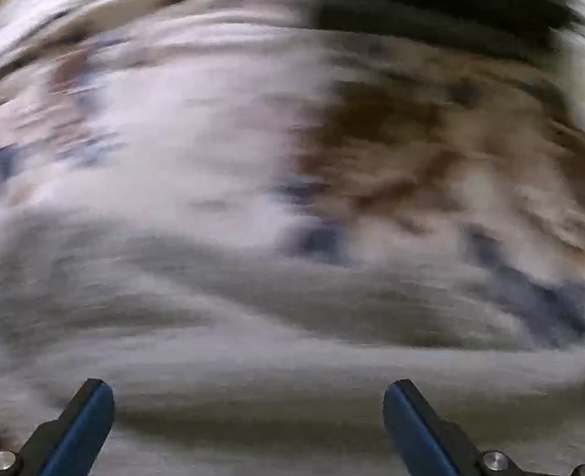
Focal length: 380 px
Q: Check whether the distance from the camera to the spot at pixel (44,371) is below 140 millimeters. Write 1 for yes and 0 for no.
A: 0
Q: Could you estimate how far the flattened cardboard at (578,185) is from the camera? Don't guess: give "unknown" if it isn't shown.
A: unknown
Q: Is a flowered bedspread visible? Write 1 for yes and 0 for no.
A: 1
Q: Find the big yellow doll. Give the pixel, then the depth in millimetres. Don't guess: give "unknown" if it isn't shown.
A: unknown
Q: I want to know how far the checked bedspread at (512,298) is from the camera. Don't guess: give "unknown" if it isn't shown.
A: unknown
